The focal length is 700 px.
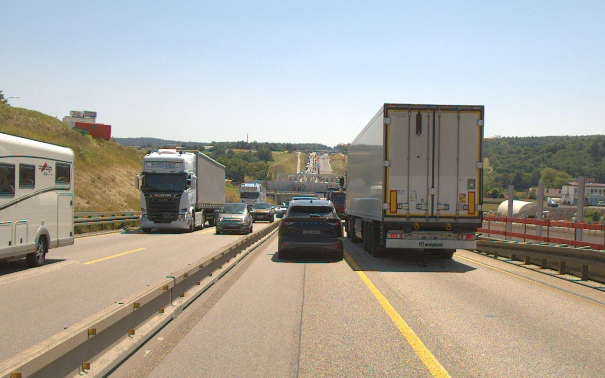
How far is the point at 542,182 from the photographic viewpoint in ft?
109

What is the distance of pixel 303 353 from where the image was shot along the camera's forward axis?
22.9ft

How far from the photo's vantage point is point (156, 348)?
23.7 ft

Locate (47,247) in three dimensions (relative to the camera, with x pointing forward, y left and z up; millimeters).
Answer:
(16111, 5855, -1280)

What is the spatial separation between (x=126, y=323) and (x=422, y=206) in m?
11.5

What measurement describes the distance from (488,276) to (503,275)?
0.45 m

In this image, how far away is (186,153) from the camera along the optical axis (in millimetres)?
36083

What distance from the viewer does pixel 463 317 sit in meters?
9.31

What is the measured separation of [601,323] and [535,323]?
0.87 meters

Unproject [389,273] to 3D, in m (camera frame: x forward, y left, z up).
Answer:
(15.41, -1.94, -1.80)

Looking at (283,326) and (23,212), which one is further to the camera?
(23,212)

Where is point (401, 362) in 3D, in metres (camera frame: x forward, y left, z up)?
(6.64, -0.95, -1.59)

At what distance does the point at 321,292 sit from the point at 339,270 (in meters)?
4.17

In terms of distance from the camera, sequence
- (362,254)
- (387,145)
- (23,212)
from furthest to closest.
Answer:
1. (362,254)
2. (387,145)
3. (23,212)

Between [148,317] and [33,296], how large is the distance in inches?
157

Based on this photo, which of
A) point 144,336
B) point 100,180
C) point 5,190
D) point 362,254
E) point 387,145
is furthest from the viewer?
point 100,180

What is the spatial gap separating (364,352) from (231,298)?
415cm

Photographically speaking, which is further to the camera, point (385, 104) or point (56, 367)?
point (385, 104)

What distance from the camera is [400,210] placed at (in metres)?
17.4

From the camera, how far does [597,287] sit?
43.1 feet

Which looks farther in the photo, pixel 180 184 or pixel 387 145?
pixel 180 184

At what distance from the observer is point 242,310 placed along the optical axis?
9.83m

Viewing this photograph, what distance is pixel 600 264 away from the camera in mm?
13499
